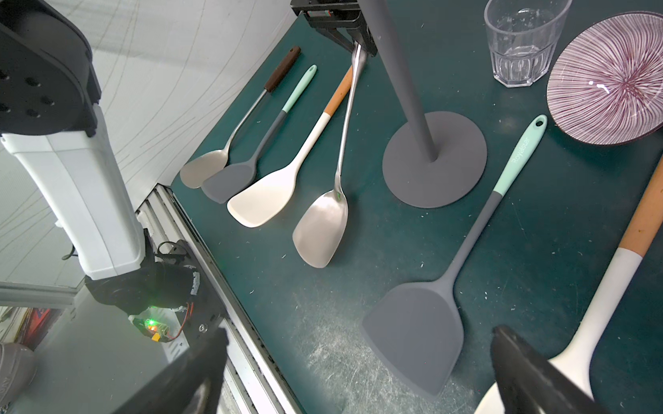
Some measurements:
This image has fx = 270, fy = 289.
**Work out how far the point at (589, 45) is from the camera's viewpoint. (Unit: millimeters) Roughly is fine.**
255 mm.

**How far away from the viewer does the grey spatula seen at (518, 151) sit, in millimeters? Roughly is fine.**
297 mm.

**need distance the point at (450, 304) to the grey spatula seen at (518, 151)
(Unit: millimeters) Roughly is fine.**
184 mm.

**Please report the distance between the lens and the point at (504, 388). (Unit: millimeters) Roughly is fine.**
86 mm.

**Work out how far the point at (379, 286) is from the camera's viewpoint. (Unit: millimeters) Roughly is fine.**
341 mm.

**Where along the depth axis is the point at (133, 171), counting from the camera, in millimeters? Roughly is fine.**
646 mm.

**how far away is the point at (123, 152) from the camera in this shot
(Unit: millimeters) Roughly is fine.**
617 mm.

